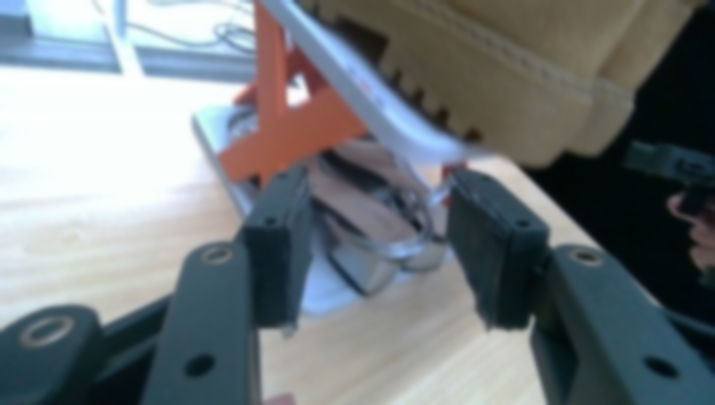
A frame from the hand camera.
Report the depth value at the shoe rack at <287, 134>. Approximately 24.4 centimeters.
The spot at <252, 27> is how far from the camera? 206.1 centimeters or so.
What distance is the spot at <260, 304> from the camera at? Its depth is about 8.5 centimeters.
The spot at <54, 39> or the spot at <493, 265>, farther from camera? That's the spot at <54, 39>.
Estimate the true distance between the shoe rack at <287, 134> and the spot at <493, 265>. Estimated: 18.8 centimeters.
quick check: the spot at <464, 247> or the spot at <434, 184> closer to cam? I'd say the spot at <464, 247>.
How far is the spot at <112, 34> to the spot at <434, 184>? That's roughly 155.2 centimeters.
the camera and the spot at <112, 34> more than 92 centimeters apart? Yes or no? yes
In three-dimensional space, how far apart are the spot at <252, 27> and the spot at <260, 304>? They're about 229.3 centimeters apart.
